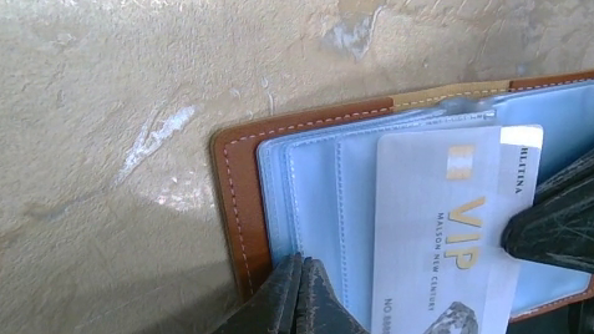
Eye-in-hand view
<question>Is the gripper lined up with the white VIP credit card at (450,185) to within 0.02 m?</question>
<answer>nope</answer>
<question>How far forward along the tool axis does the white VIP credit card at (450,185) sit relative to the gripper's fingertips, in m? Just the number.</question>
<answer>0.020</answer>
